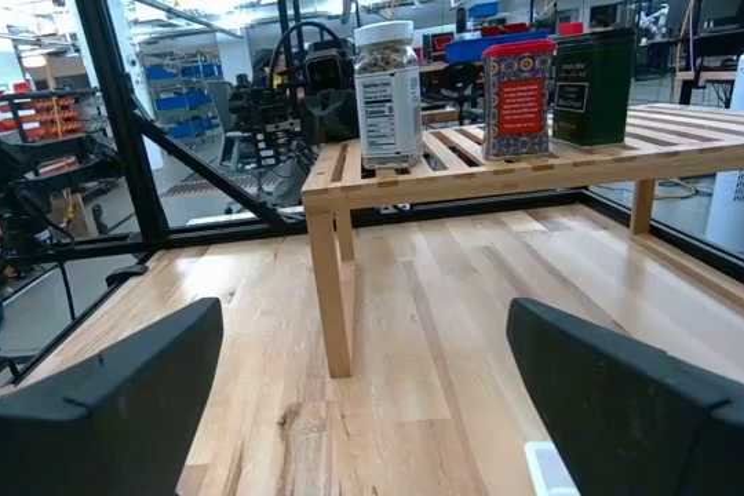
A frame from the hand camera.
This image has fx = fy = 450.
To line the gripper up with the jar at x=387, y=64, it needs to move 3.4 centimetres to the right.
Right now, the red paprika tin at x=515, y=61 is 28.5 centimetres from the gripper tips.
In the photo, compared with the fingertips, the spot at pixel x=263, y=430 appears lower.
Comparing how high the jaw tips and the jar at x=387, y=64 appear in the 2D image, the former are lower.
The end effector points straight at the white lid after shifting 4.0 centimetres to the right and 9.0 centimetres up.
